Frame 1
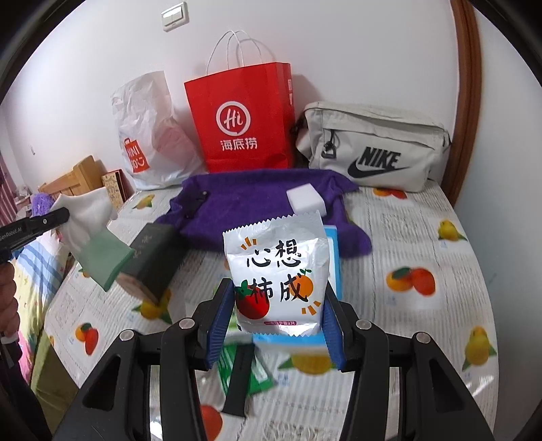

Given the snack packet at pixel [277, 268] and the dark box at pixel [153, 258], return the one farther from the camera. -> The dark box.
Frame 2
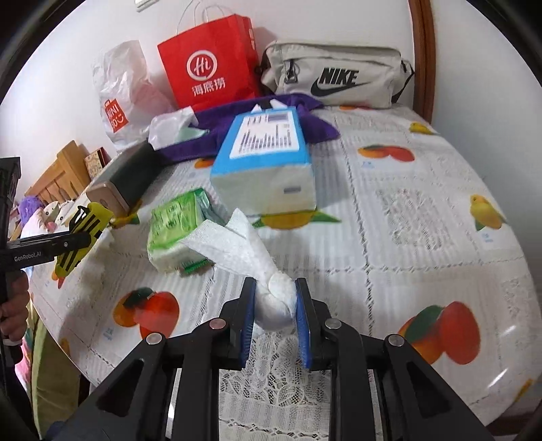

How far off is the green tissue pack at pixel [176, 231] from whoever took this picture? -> About 16.2 centimetres.
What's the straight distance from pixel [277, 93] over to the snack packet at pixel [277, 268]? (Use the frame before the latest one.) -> About 39.4 centimetres.
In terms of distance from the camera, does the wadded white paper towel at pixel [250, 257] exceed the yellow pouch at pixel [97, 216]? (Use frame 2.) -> No.
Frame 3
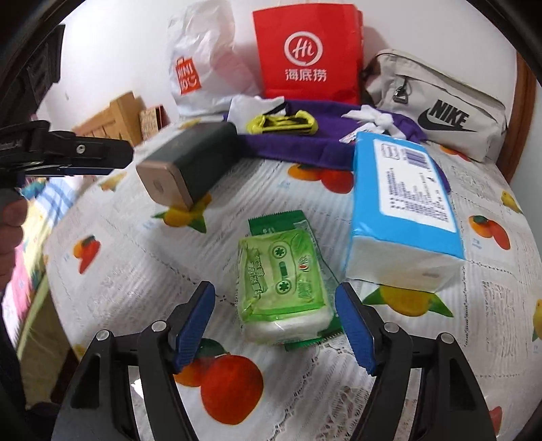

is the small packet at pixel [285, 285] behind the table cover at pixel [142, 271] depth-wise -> No.
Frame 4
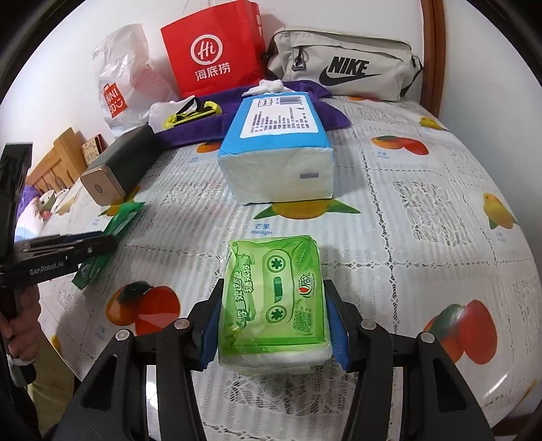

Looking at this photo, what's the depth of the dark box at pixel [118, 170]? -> About 21.1 centimetres.
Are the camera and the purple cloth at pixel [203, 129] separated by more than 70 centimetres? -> No.
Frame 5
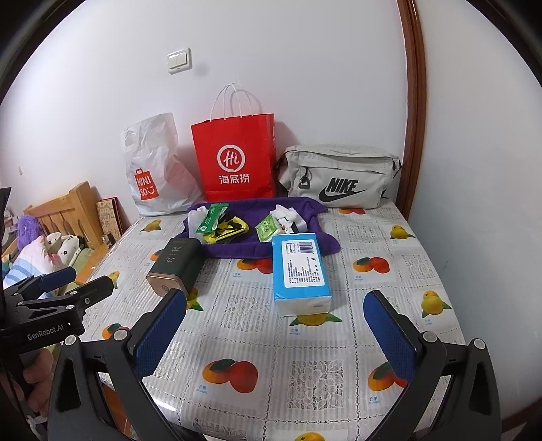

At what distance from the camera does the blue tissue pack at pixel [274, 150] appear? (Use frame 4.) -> About 14.4 centimetres.
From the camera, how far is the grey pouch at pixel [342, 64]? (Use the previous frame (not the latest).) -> About 32.8 centimetres.
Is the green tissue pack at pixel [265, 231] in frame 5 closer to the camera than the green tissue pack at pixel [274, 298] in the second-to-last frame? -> No.
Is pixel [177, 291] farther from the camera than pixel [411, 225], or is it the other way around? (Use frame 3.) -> Pixel [177, 291].
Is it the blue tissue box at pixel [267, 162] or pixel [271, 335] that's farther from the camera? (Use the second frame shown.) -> The blue tissue box at pixel [267, 162].
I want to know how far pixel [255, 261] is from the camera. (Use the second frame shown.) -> About 11.9 centimetres.
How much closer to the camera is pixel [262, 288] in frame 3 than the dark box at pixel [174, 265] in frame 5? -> 23.5 centimetres.
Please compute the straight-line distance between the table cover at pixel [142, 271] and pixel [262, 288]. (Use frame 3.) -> About 13.6 centimetres.
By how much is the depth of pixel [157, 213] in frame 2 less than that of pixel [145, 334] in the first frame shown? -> 4.9 centimetres.
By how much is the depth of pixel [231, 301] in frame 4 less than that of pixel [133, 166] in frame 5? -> 42.0 centimetres.
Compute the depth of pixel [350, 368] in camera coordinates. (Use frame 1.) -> About 6.3 centimetres.
